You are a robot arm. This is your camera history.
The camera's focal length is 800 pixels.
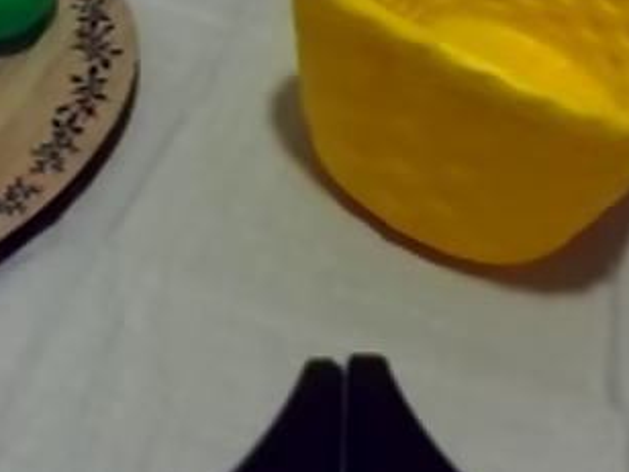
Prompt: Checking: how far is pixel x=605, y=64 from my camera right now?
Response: Looks like 43.2 cm.

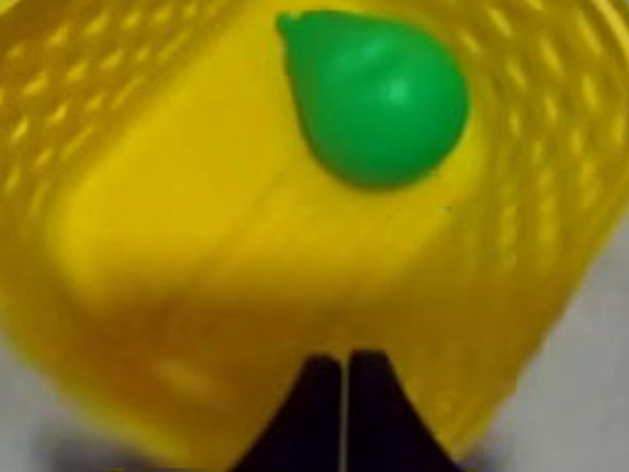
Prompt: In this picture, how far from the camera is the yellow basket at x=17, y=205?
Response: That's 26.4 cm.

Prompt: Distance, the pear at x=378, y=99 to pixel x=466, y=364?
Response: It's about 10.0 cm.

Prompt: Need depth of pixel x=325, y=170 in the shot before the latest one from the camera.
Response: About 35.4 cm.

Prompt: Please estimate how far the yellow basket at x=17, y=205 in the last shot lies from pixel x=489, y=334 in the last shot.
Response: I get 16.4 cm.

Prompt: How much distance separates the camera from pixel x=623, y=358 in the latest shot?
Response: 32.2 cm.

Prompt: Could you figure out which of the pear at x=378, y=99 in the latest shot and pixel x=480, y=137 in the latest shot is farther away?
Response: Pixel x=480, y=137 in the latest shot is more distant.

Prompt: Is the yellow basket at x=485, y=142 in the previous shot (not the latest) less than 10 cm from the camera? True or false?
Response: False.

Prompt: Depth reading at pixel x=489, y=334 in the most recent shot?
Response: I'd estimate 23.6 cm.

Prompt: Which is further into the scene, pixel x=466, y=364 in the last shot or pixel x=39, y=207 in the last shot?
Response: Pixel x=39, y=207 in the last shot, it's more distant.

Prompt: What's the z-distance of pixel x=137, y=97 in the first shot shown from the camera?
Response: That's 38.1 cm.

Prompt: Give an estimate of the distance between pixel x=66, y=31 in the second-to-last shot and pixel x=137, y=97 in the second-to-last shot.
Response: Around 5.7 cm.

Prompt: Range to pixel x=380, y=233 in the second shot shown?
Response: Around 31.7 cm.

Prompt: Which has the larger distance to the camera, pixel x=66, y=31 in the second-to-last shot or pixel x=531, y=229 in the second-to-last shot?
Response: pixel x=66, y=31 in the second-to-last shot

